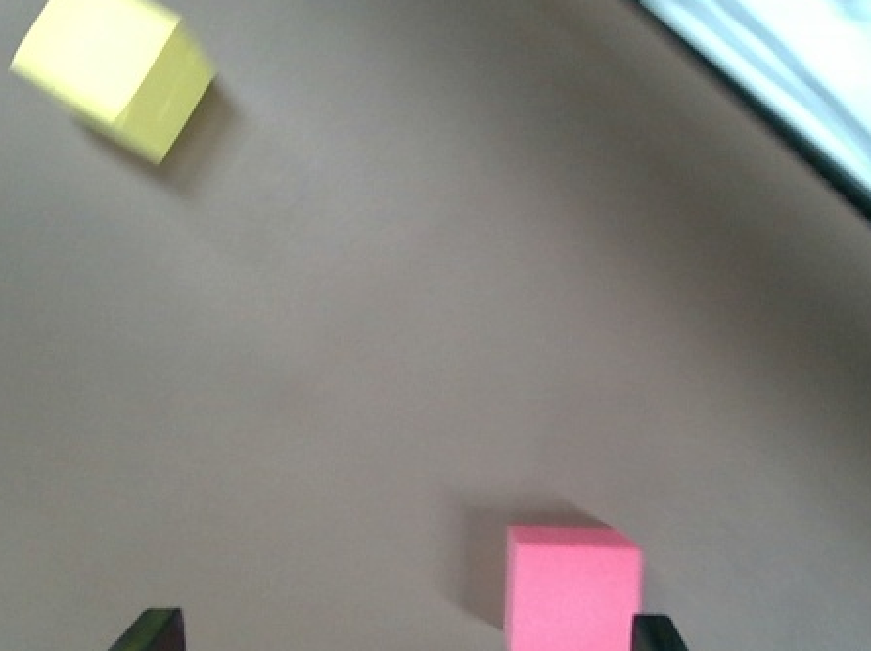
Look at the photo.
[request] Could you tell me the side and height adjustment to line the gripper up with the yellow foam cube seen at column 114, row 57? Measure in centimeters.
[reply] 16.0 to the left and 18.2 up
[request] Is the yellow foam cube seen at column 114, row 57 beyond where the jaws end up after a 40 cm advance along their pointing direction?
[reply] Nope
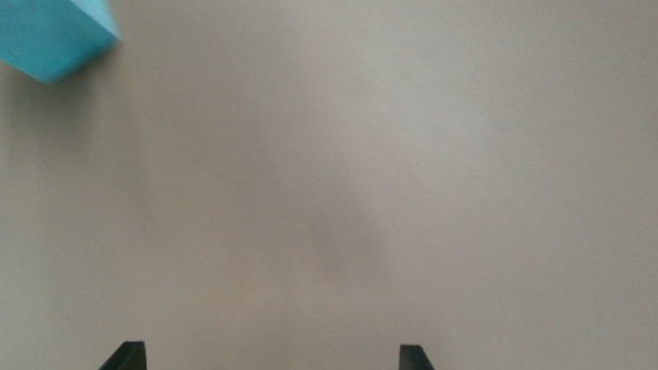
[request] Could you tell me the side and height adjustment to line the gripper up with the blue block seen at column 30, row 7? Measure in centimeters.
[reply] 14.1 to the left and 15.6 up
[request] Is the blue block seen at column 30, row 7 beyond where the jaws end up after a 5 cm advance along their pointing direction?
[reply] Yep
